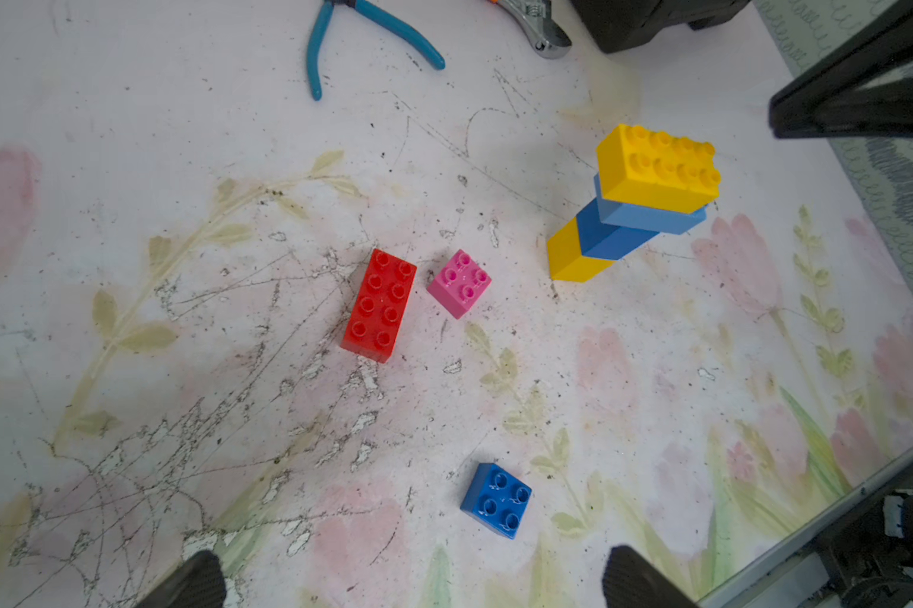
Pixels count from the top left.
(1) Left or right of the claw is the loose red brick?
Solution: left
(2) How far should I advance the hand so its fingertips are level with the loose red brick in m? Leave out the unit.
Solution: 0.178
